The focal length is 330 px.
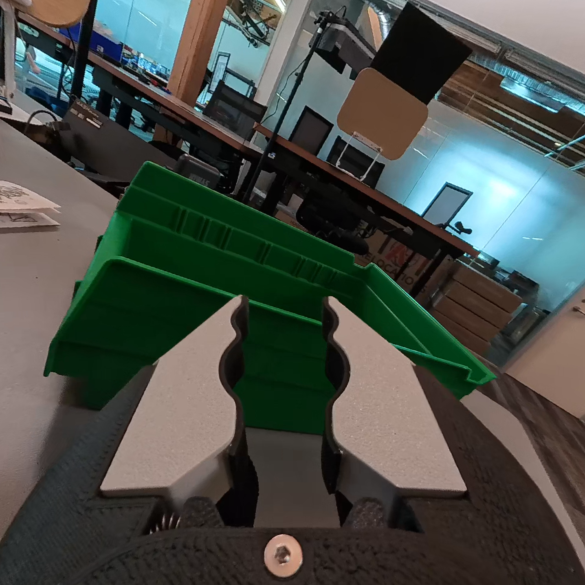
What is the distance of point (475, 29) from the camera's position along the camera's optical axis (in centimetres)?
316.6

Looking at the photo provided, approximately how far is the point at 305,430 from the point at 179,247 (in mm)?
220

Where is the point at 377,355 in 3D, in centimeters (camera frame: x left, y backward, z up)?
(-2.5, -9.8, -2.0)

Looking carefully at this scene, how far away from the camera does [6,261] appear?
0.254m

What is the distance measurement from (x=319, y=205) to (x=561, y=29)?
250.2 centimetres

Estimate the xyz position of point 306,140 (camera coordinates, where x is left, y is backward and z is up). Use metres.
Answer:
(-0.099, -2.576, 1.094)

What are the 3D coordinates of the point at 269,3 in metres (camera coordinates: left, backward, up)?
(0.257, -3.983, 3.118)

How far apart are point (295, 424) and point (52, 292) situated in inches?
8.30

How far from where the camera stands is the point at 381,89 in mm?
1443

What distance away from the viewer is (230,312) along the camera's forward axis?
0.388ft

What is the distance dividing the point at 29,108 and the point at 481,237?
12.020 feet

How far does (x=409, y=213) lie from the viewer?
150.7cm

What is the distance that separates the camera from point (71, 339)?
14.8 cm

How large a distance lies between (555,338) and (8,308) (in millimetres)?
4288

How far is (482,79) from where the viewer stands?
3.480 metres

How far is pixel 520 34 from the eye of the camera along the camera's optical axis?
306.8 centimetres

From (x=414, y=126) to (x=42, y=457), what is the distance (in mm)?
1692

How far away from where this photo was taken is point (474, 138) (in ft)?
10.893
